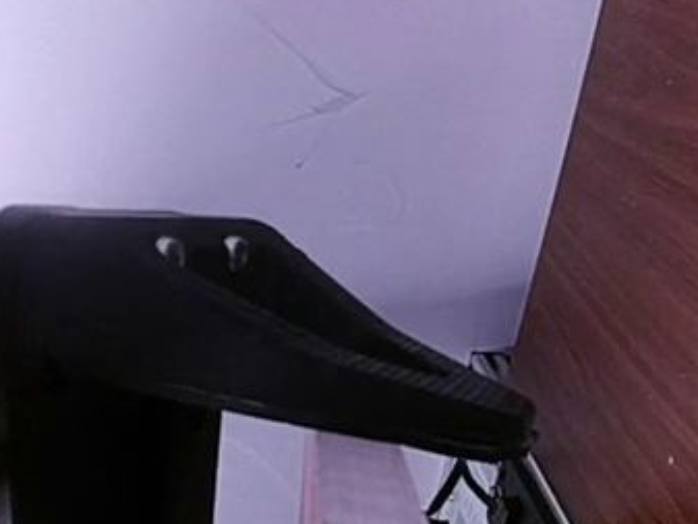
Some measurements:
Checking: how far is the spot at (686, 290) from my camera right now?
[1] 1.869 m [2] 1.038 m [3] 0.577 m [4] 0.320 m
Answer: 4
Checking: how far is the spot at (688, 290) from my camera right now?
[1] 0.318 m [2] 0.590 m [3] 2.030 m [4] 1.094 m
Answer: 1
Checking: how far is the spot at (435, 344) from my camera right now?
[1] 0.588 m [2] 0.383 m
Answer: 1
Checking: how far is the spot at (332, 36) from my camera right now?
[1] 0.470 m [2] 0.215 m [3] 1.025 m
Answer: 1
